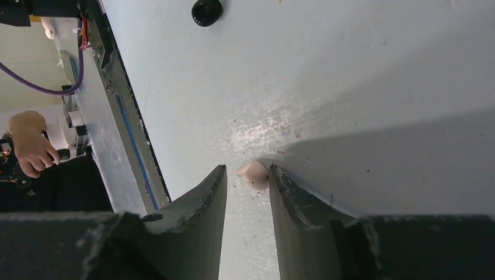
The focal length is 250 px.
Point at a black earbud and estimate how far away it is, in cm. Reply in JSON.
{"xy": [205, 11], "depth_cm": 14.5}
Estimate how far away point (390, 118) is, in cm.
9.3
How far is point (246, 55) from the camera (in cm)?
14.3
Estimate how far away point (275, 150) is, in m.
0.146
